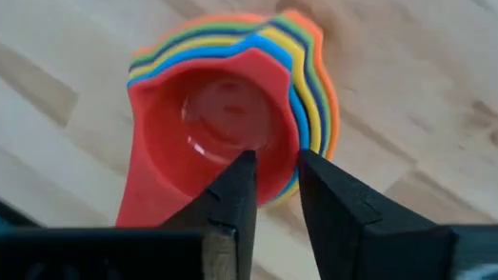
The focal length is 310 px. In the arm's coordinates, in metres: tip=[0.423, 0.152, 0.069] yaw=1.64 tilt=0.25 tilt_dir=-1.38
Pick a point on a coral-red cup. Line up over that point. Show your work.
Coral-red cup: at (216, 123)
Where the gripper would land: (284, 151)
Error right in the image ≈ -0.031 m
Error up in the image ≈ 0.003 m
Image right, in the arm's axes = (cos(yaw), sin(yaw)) = (cos(1.64), sin(1.64)) = (-0.069, 0.998)
Image up, in the arm's axes = (-sin(yaw), cos(yaw)) = (-0.998, -0.069)
Move = error right × image right + error up × image up = -0.031 × (-0.069, 0.998) + 0.003 × (-0.998, -0.069) = (-0.001, -0.031) m
Goal = tip + move = (0.423, 0.152) + (-0.001, -0.031) = (0.422, 0.121) m
Distance to move = √((-0.001)² + (-0.031)²) = 0.031 m
Lined up before the move (within 0.02 m)? 0.031 ≥ 0.02, so no
